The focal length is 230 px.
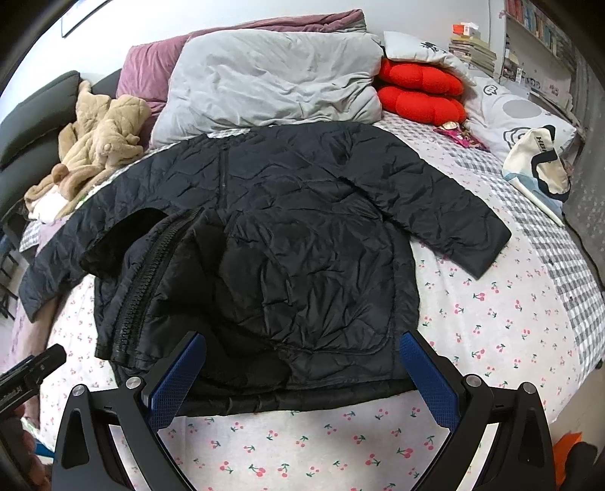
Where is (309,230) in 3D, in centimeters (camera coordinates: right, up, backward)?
(0.8, 4.1, -29.3)

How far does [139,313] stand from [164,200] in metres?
0.443

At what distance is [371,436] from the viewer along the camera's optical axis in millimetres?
190

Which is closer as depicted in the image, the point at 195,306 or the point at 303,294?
the point at 195,306

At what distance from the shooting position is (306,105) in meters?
0.789

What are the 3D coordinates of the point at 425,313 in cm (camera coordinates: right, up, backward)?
(15.7, -6.4, -26.8)

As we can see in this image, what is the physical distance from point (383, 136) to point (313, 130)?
0.192m

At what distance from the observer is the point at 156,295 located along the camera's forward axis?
0.141 meters

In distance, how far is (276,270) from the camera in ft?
0.824

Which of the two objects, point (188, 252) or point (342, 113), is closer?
point (188, 252)

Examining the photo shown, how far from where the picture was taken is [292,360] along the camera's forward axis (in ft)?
0.760

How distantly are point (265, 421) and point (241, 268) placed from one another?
0.170m

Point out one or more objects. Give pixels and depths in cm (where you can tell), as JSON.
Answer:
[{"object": "tan plush garment", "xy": [102, 147]}, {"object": "black quilted jacket", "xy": [287, 234], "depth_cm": 27.7}, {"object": "tote bag", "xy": [537, 166]}, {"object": "zipper", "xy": [140, 291], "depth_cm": 13.6}, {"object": "grey pillow", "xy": [272, 79], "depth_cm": 73.0}]

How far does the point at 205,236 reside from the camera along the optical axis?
0.702ft

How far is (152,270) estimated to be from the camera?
0.497 ft

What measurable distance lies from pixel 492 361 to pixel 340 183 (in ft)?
1.225

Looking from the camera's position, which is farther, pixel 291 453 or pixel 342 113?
pixel 342 113

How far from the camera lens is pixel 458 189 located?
0.348 metres
